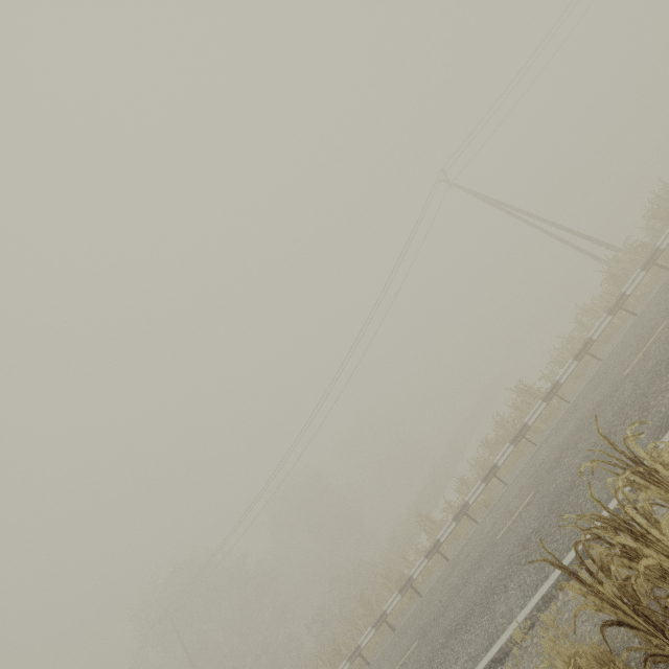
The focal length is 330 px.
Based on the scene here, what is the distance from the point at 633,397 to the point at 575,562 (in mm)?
4113

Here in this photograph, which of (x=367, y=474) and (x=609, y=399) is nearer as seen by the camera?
(x=609, y=399)

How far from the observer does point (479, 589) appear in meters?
8.67

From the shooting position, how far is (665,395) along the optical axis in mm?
6734

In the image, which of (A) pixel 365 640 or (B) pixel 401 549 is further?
(B) pixel 401 549

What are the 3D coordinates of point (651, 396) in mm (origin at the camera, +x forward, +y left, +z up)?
(7152, -6784, -1330)

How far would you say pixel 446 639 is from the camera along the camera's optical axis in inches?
335

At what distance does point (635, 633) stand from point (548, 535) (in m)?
3.68

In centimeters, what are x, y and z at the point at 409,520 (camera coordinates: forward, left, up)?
(2945, -658, -1634)

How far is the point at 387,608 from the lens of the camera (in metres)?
14.4

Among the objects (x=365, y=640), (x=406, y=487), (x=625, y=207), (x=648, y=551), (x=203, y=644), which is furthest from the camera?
(x=406, y=487)

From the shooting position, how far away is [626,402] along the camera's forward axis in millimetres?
7949

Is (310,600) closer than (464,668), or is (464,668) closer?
(464,668)

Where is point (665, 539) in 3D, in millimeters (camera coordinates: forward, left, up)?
(3141, -3106, -1929)

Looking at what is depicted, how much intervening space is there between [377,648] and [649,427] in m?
16.1

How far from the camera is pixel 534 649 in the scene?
18.2ft

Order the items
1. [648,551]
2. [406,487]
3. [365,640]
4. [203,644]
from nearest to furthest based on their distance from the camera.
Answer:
1. [648,551]
2. [365,640]
3. [203,644]
4. [406,487]
